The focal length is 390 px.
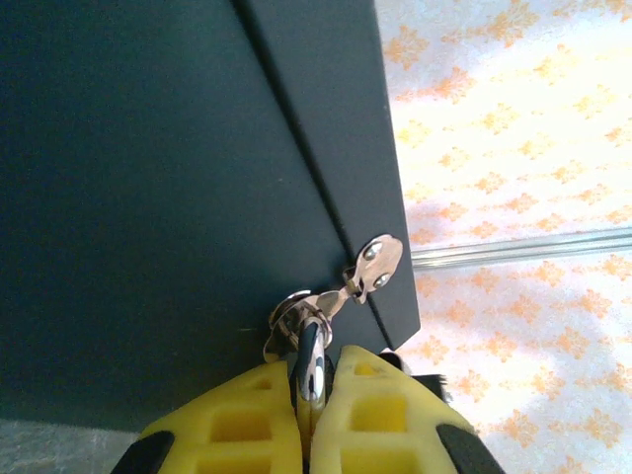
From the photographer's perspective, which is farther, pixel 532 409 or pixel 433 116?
pixel 532 409

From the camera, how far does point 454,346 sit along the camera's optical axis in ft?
2.486

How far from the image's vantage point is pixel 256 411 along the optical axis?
69mm

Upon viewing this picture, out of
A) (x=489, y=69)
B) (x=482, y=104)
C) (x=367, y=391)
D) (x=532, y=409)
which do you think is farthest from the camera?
(x=532, y=409)

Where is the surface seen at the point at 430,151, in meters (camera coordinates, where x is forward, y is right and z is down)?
(0.626, 0.192, -0.139)

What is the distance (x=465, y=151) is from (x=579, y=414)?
47.7 centimetres

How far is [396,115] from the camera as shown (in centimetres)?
56.9

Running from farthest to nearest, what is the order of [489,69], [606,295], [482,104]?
[606,295] → [482,104] → [489,69]

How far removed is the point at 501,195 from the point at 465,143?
0.505ft

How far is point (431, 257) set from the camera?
85.0cm

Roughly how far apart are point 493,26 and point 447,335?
1.804 feet

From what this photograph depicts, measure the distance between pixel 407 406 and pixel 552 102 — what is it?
1.997 ft

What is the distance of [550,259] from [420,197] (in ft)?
1.062

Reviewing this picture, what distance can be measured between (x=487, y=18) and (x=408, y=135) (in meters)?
0.188

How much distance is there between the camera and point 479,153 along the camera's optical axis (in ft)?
2.043

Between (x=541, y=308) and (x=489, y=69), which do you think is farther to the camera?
(x=541, y=308)

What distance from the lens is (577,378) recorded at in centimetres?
67.0

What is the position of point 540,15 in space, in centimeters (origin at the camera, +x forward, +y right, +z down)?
(44.5, 26.6, -25.8)

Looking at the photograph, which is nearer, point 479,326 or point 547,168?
point 547,168

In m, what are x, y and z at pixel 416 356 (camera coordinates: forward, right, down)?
(0.768, 0.208, 0.236)

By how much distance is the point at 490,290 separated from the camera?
0.797m

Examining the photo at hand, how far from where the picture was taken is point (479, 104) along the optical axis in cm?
54.7

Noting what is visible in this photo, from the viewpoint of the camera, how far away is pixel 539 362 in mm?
700
